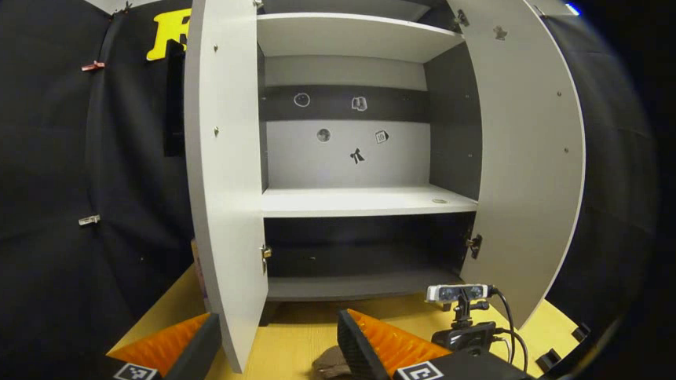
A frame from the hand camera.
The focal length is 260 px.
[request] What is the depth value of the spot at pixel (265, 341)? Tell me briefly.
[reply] 44.1 centimeters.
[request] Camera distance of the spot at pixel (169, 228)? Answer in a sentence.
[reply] It's 83.5 centimeters away.
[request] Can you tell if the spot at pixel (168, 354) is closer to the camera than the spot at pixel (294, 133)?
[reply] Yes.
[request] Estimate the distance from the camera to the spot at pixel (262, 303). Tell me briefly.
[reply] 40.4 centimeters.
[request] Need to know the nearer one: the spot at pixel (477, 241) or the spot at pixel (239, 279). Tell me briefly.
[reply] Going with the spot at pixel (239, 279).
